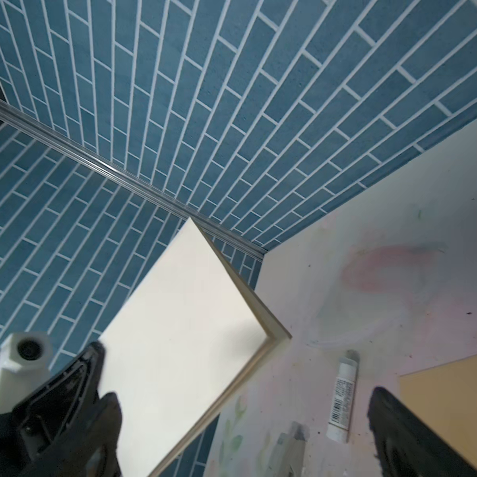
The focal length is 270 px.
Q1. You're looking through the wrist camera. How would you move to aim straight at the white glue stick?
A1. Right: 12.9 centimeters, down: 25.2 centimeters.

